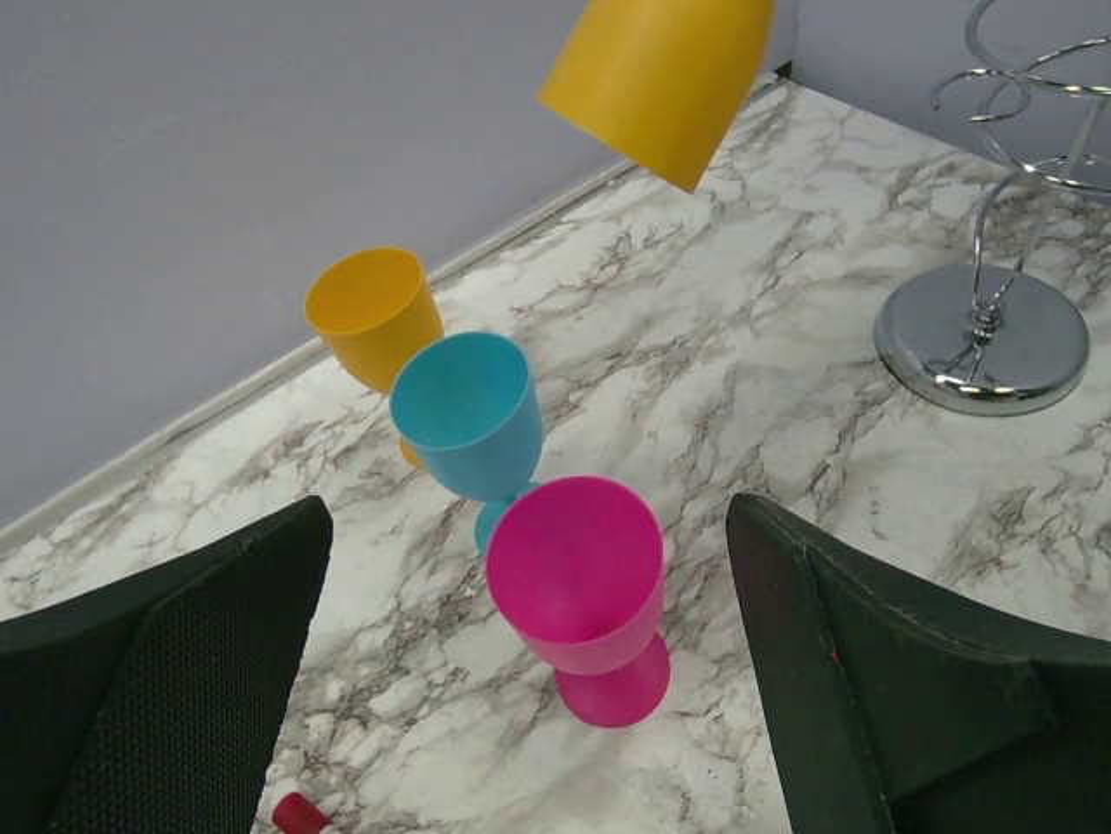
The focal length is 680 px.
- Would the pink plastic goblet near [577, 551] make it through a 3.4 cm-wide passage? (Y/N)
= N
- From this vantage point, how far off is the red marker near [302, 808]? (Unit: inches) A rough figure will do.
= 16
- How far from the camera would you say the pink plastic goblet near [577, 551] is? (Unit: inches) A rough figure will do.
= 14
